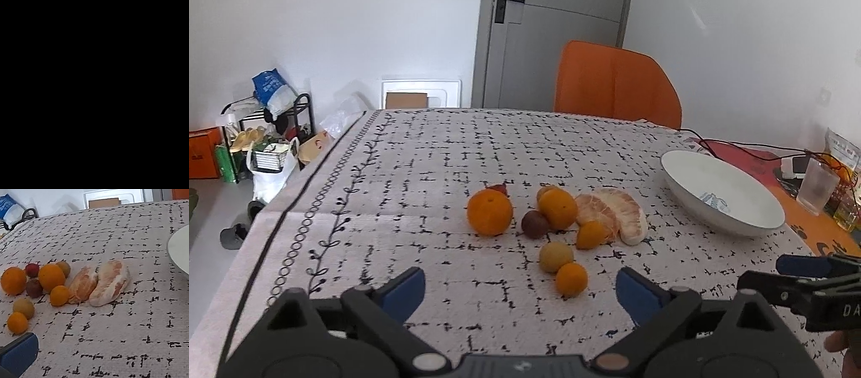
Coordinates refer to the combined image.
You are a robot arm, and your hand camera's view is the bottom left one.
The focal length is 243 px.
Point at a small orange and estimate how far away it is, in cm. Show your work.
Pixel: (59, 295)
Endpoints: (59, 285), (59, 306)
Apparent span = 306 − 285 = 21 px
Actual span ≈ 2.5 cm
Depth = focal length × actual span ÷ apparent span = 243 × 2.5 ÷ 21 = 28.9 cm
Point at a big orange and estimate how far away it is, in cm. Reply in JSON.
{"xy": [13, 281], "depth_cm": 32.4}
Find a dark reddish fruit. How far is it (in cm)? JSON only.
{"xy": [33, 288], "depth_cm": 31.5}
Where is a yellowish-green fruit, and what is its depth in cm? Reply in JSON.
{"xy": [24, 308], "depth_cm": 27.6}
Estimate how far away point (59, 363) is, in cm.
21.7
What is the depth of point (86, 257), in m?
0.389
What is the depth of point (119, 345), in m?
0.224
